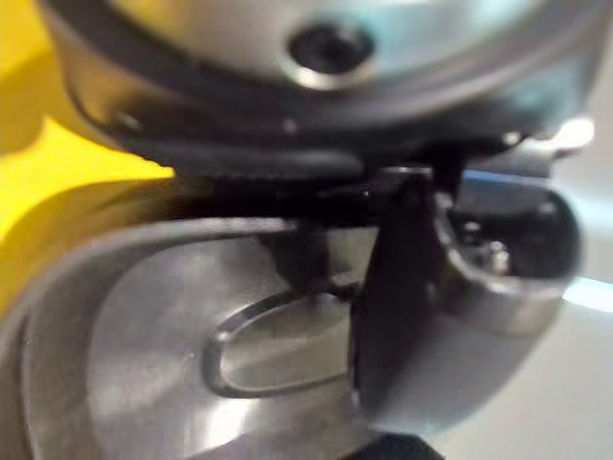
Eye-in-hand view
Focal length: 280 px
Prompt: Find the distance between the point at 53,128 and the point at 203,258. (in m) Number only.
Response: 0.040

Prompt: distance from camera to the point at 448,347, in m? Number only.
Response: 0.047

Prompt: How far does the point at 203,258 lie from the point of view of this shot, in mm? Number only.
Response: 76

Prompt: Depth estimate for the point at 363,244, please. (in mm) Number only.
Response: 85

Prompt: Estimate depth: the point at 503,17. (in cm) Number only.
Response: 6.6

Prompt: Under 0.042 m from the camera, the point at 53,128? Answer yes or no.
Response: no

